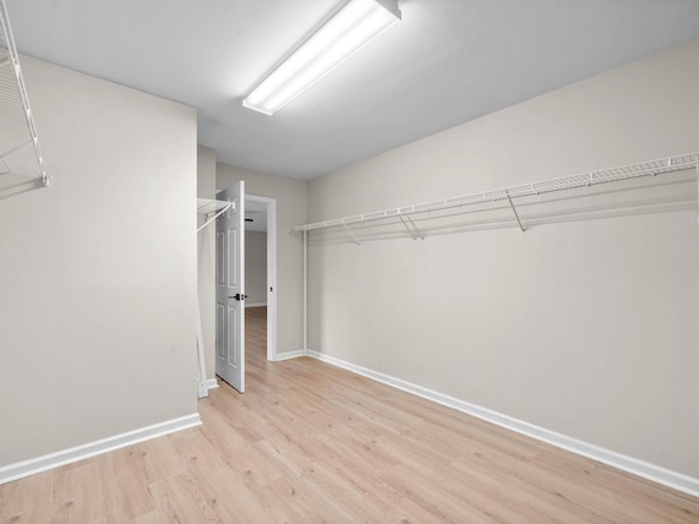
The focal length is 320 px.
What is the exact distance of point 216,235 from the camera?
361 cm

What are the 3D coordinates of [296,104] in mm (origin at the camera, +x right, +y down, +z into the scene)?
(-404, -1192, 2427)

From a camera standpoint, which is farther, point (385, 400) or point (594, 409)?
point (385, 400)

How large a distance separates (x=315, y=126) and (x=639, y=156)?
2.26 m

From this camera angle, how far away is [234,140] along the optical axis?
3.05 m

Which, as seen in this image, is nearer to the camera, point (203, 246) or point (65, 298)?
point (65, 298)

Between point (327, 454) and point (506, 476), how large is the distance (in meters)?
1.08

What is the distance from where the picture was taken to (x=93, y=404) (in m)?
1.99

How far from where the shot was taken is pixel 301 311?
14.4ft

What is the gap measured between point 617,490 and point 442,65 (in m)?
2.64

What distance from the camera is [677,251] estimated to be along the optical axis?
1892mm

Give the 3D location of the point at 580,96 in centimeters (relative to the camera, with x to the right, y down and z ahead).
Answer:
(153, -110, 220)

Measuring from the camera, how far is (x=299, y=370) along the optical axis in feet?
12.3

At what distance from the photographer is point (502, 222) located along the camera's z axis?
8.41 feet

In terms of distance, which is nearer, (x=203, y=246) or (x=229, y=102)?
(x=229, y=102)

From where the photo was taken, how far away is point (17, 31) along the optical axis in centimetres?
161

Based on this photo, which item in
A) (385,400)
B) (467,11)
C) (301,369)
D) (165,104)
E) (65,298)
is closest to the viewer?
(467,11)

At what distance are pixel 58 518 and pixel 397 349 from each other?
104 inches

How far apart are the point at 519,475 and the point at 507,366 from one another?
2.50 ft

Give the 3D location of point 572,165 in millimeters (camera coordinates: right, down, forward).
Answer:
(1500, -648, 2241)

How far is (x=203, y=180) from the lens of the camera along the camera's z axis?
318cm

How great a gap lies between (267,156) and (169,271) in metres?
1.74

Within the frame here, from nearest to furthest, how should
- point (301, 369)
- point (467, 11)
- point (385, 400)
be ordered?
point (467, 11)
point (385, 400)
point (301, 369)
